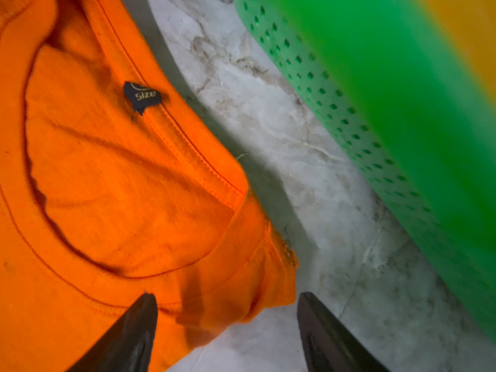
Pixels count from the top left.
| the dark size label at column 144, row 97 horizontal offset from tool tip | left by 5 centimeters |
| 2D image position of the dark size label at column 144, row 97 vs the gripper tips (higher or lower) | higher |
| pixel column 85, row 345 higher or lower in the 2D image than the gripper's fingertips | lower |
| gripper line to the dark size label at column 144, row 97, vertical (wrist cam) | up by 8 centimeters |
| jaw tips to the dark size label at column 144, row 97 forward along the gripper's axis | 6 centimeters |
